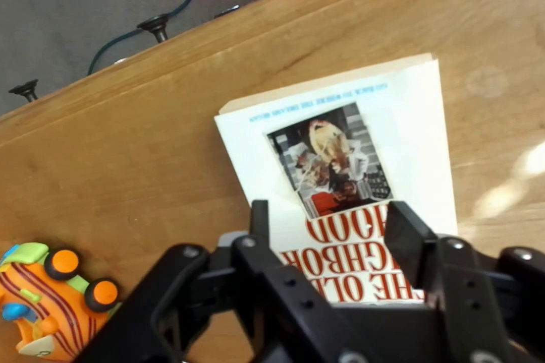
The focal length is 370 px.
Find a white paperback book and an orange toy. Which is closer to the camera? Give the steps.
White paperback book: at (413, 130), depth ≈ 17.1 cm
Orange toy: at (49, 302), depth ≈ 30.8 cm
Depths: 17.1 < 30.8
Closer to the camera: white paperback book
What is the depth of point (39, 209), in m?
0.316
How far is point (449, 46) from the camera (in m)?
0.166
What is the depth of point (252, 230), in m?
0.135
